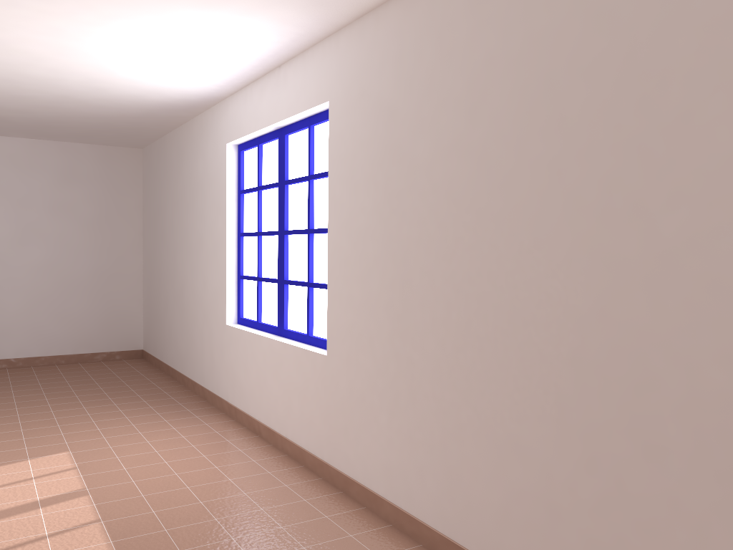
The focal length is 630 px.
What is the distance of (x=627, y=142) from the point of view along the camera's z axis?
1.92 meters

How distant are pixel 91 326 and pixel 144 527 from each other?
4889 millimetres

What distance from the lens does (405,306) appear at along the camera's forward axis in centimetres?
293

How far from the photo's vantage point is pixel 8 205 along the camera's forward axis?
6851 mm

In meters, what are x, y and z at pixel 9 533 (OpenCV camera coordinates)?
(-1.62, 1.18, 2.89)

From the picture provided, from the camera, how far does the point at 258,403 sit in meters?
4.49

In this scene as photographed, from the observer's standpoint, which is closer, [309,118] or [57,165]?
[309,118]

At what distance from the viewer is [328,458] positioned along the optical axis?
3.60 meters

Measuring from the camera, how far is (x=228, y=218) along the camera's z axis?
5.04m

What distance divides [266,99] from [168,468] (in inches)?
96.5

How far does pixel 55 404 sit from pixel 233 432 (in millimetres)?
1818

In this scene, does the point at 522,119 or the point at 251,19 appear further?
the point at 251,19

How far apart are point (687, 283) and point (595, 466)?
671 mm

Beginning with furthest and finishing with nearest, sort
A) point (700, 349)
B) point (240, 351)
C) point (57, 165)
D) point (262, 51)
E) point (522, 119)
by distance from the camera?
point (57, 165), point (240, 351), point (262, 51), point (522, 119), point (700, 349)

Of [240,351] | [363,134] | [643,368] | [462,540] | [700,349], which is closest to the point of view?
[700,349]

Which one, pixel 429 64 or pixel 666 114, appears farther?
pixel 429 64

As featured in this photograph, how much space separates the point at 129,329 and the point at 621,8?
6826 millimetres

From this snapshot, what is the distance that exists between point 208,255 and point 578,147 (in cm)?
393

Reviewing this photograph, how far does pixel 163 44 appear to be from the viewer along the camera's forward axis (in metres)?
3.71

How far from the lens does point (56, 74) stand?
4.38m

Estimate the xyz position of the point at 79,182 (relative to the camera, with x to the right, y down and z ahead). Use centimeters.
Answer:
(-326, -104, 721)

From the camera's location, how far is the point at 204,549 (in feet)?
9.05

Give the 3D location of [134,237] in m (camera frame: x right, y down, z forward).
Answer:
(-2.76, -0.45, 7.54)
